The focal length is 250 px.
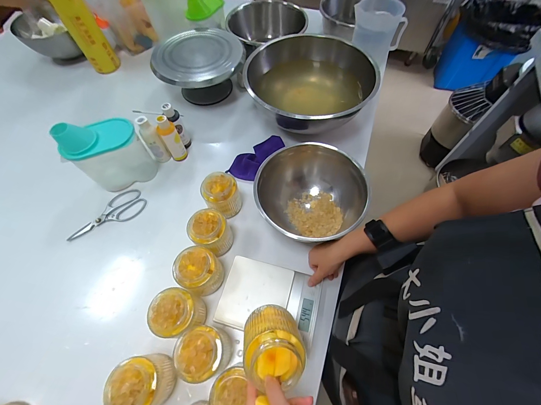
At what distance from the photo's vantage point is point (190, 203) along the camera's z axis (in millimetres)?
776

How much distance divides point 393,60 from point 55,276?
2.885 m

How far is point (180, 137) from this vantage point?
0.742 meters

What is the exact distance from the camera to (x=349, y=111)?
0.639 m

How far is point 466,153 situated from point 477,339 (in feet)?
4.987

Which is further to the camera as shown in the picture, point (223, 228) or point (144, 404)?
point (223, 228)

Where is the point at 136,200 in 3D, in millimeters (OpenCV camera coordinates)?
(-375, -5, 691)

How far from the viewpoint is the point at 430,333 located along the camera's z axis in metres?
0.246

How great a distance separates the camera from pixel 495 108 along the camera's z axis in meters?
1.186

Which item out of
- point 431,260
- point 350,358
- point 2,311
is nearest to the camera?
point 431,260

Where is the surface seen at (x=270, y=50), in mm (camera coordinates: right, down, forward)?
(-1, -505, 821)

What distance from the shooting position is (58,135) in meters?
0.553

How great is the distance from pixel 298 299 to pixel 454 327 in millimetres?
333

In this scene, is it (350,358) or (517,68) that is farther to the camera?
(517,68)

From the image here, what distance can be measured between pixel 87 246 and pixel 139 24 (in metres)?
1.033

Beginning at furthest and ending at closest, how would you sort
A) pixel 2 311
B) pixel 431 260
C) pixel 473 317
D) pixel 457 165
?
pixel 457 165 > pixel 2 311 > pixel 431 260 > pixel 473 317

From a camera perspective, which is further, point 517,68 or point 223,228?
point 517,68

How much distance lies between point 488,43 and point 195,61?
2.398 meters

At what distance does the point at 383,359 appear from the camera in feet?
1.106

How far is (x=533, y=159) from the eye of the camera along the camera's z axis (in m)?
0.300

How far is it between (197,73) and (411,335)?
834 millimetres

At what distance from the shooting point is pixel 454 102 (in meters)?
1.473

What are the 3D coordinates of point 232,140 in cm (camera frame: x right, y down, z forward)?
(-13.1, -21.5, 85.2)
